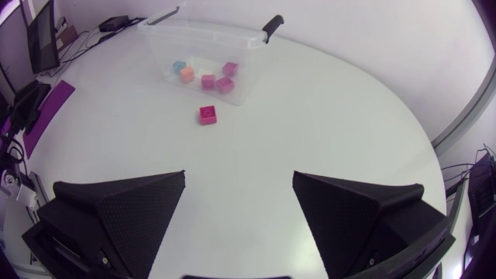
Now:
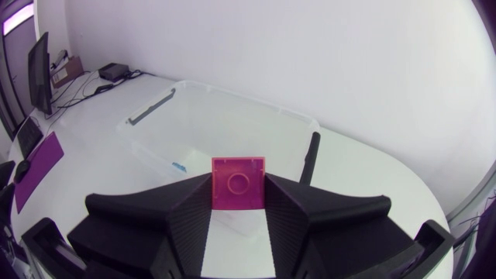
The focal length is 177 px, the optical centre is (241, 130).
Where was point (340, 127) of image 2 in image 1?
[316, 44]
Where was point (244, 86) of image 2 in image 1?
[232, 15]
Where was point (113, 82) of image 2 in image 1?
[114, 31]
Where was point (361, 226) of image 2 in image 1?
on the gripper
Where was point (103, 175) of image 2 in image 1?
[115, 87]
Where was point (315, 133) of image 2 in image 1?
[277, 16]
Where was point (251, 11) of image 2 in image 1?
out of view
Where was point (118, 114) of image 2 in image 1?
[124, 48]
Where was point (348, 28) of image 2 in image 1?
out of view
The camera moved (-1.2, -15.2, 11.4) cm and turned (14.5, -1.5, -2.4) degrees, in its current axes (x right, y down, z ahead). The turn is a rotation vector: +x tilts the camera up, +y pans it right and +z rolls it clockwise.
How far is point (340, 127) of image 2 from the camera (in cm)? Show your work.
Match in image 1: (316, 44)
Lens distortion: too large to triangulate
Depth by eye: about 50.8 cm
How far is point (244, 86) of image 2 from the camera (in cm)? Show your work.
Match in image 1: (232, 15)
Lens distortion: too large to triangulate
Depth by eye: about 59.2 cm
